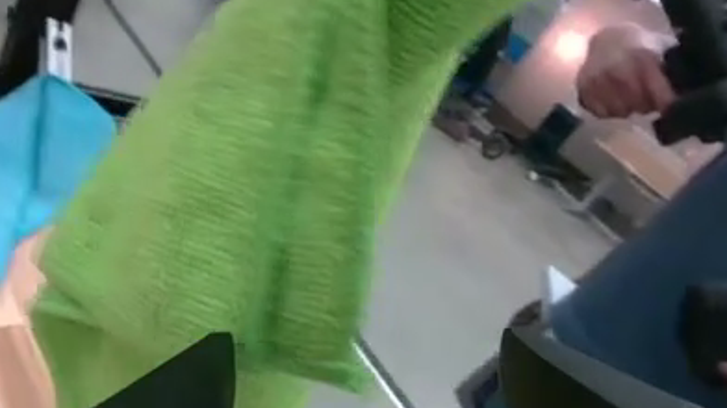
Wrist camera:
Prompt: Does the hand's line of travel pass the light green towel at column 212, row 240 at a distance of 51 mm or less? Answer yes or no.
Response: yes

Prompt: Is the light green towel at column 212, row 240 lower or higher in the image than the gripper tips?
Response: higher

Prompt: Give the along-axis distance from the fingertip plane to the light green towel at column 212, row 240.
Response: 0.009 m

